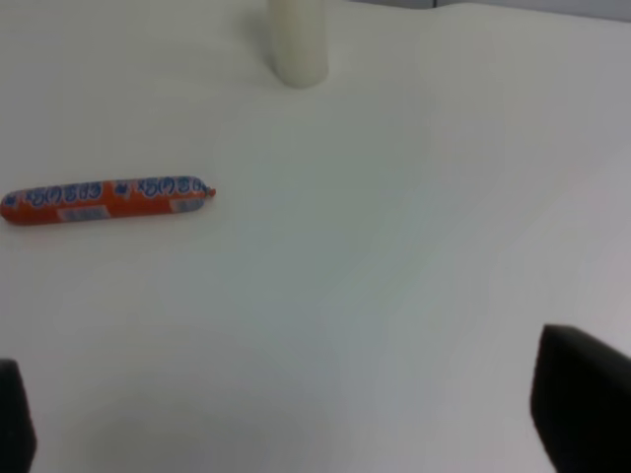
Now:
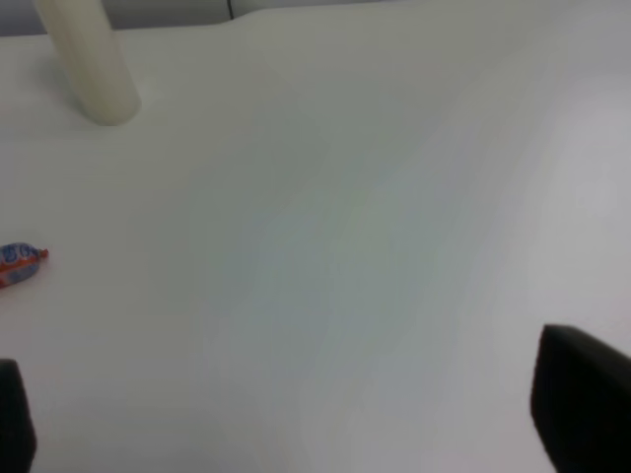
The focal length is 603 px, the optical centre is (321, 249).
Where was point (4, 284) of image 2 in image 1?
[172, 211]
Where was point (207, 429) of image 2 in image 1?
[319, 394]
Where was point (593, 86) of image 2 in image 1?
out of view
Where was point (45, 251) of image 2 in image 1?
[213, 191]
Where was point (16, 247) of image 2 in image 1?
[190, 180]
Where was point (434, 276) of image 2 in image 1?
[583, 313]
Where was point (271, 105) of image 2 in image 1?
[452, 101]
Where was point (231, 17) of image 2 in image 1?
[433, 6]
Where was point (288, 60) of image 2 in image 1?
[481, 59]
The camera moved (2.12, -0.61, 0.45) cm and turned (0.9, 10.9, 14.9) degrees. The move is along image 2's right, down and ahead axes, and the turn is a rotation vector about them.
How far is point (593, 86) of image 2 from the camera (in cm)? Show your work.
Match in image 1: out of view, so can't triangulate
Depth ≈ 52.5 cm
